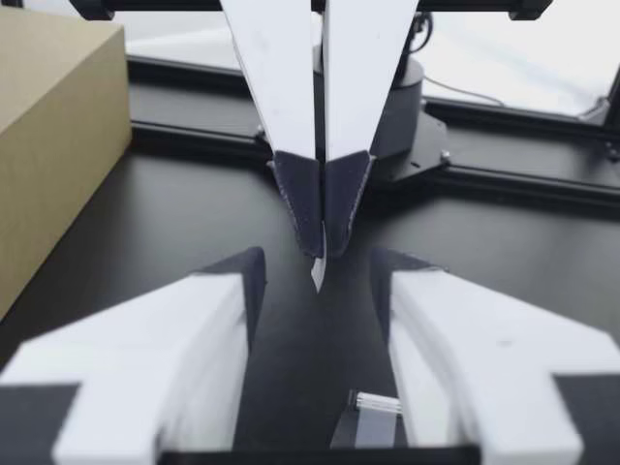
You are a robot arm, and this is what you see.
Input: How distant is point 394,207 from point 534,232?
A: 205mm
B: 324mm
C: 130mm
D: 511mm
Output: C
Input: Judging from the image, how far is point 604,46 from point 341,388?
A: 308mm
B: 610mm
Output: B
Input: What's the additional depth of point 116,108 compared with point 278,290?
A: 94mm
B: 255mm
C: 57mm
D: 155mm
Output: A
Input: Using depth, how far is point 550,176 from point 278,290?
A: 214mm
B: 322mm
Output: B
